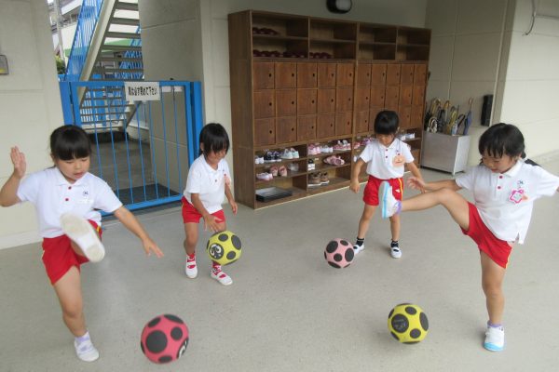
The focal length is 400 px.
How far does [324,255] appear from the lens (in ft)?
10.6

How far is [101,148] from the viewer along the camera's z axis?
29.5 feet

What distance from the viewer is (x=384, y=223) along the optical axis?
4.10 m

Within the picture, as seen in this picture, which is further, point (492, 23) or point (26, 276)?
point (492, 23)

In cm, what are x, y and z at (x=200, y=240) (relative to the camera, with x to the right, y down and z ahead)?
(-72, 50, 368)

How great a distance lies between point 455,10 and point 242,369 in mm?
6309

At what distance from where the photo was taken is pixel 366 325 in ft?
7.92

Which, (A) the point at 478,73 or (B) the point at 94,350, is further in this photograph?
(A) the point at 478,73

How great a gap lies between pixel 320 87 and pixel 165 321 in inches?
145

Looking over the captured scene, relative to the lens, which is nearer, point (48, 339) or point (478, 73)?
point (48, 339)

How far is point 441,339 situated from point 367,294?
592 mm

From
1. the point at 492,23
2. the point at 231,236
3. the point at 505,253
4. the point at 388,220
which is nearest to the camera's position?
the point at 505,253

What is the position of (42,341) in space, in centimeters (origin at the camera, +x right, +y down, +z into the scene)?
(-134, 88, 227)

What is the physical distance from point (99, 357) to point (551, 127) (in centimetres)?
829

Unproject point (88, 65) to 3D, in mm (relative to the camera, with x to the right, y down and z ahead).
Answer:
(-3517, -2216, 7363)

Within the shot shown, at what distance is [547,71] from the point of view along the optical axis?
22.3 ft

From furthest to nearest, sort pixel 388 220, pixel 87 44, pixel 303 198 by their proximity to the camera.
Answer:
pixel 87 44 > pixel 303 198 > pixel 388 220

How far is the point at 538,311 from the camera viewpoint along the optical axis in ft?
8.42

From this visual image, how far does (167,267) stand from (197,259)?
24cm

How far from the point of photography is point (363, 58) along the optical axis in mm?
5805

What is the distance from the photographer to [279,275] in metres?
3.04

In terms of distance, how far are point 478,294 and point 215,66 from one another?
131 inches

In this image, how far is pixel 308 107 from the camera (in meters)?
4.88
